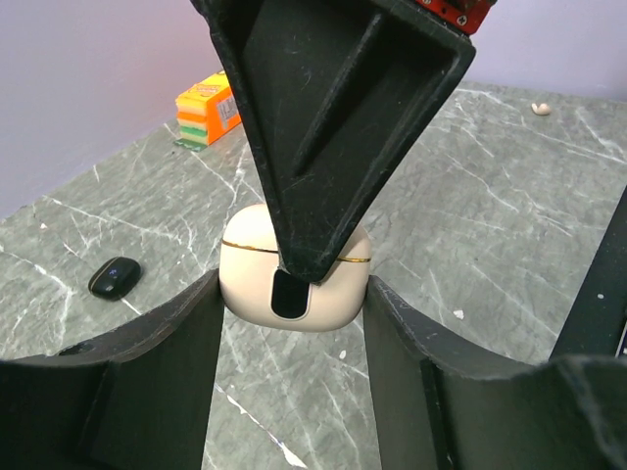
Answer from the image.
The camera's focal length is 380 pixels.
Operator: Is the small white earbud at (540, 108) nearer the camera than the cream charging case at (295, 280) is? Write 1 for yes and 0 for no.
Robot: 0
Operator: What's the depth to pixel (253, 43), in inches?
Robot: 4.0 in.
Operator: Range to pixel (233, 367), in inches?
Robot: 13.1 in.
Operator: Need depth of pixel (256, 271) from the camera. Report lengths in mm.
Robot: 132 mm.
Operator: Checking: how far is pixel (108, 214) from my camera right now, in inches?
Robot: 21.3 in.
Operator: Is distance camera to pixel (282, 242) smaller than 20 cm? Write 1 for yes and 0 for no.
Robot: 1
